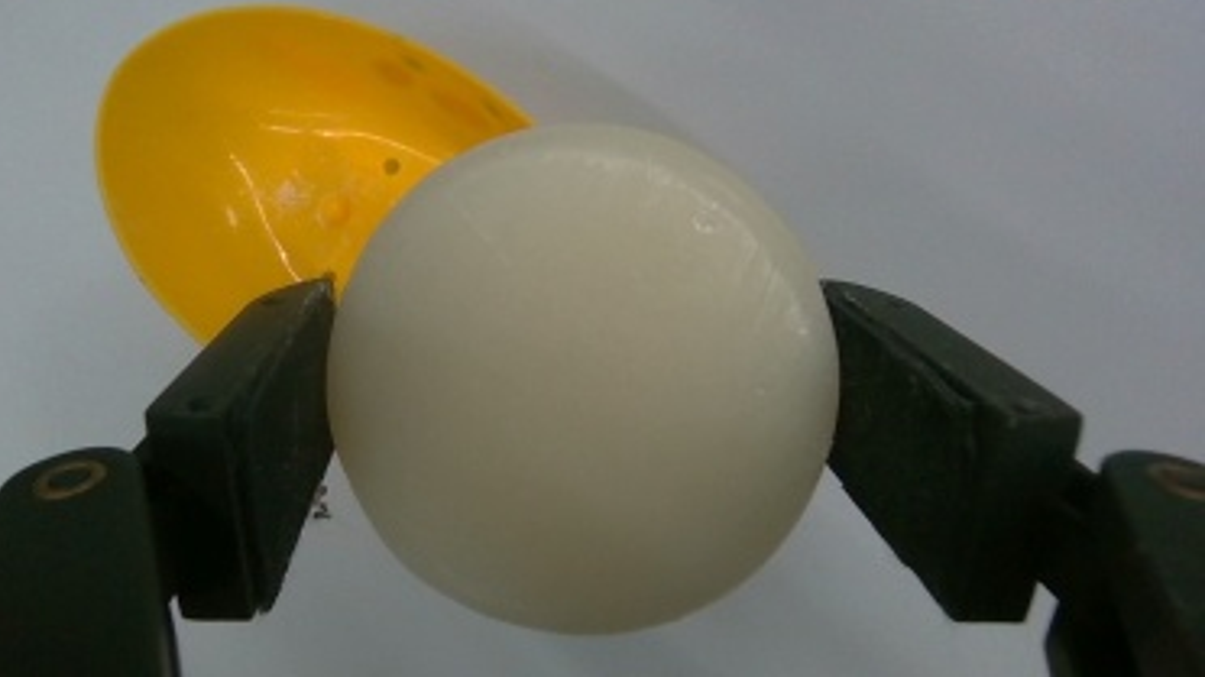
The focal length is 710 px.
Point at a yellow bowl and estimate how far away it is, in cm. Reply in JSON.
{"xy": [283, 114], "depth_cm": 17.1}
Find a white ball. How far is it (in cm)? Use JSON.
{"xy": [581, 361], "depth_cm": 8.4}
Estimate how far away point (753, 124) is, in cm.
18.7
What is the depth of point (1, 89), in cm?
22.8
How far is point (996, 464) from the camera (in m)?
0.065
